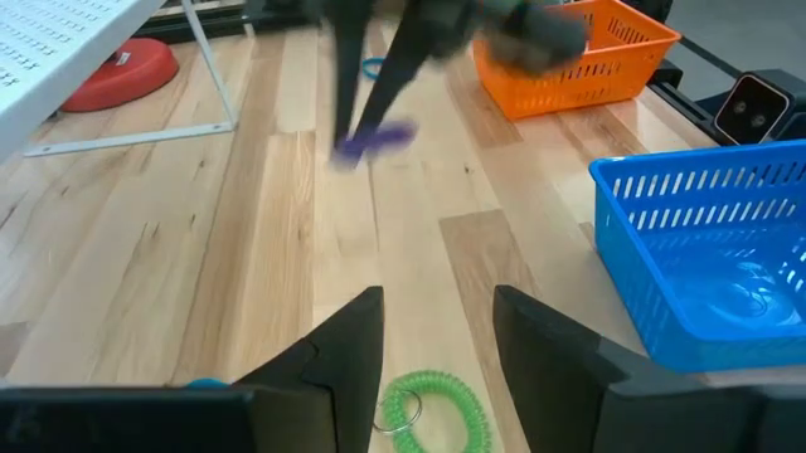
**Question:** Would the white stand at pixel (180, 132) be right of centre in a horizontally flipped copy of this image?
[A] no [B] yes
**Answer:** [B]

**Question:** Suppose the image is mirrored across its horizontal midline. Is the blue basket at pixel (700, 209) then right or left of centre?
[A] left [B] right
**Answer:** [B]

